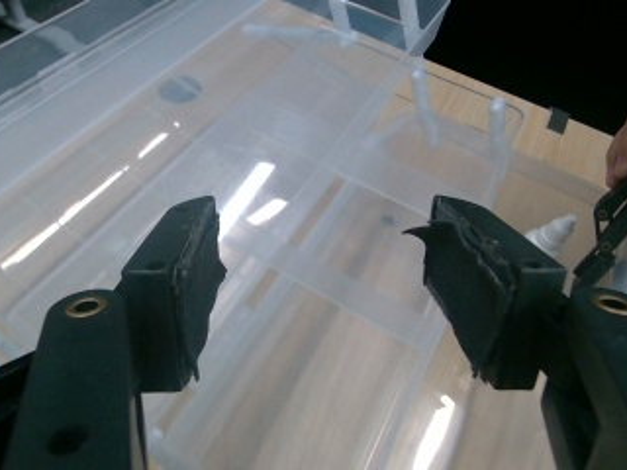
> Camera distance of the surface at (230, 208)? Answer in cm. Digits only.
39.0
> Camera distance of the surface at (267, 367)? Answer in cm. Digits only.
31.5
> Camera distance of the surface at (439, 149)? Answer in cm. Digits only.
47.9
> Camera distance of the surface at (549, 273)? Answer in cm. Digits only.
7.7
> Camera distance of the surface at (347, 155)? Answer in cm. Digits only.
45.3
